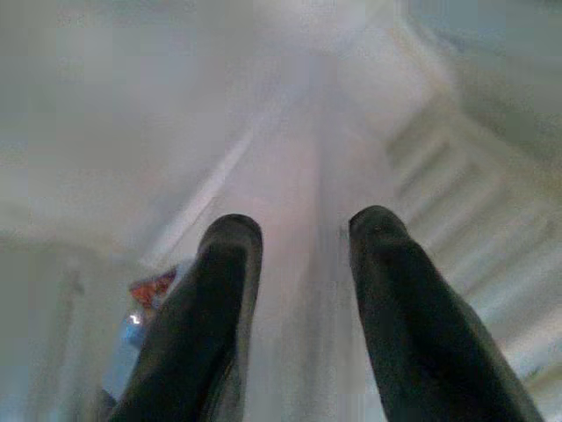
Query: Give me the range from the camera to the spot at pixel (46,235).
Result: About 29.5 centimetres from the camera.
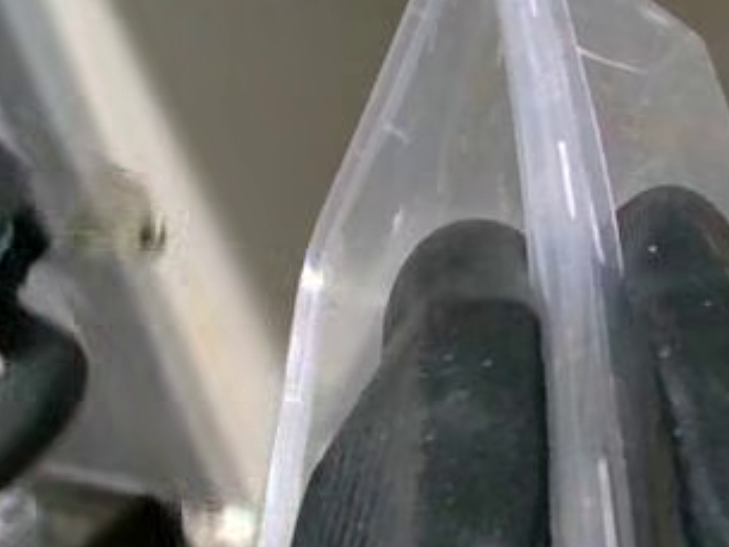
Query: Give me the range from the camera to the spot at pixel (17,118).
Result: About 28.5 centimetres from the camera.
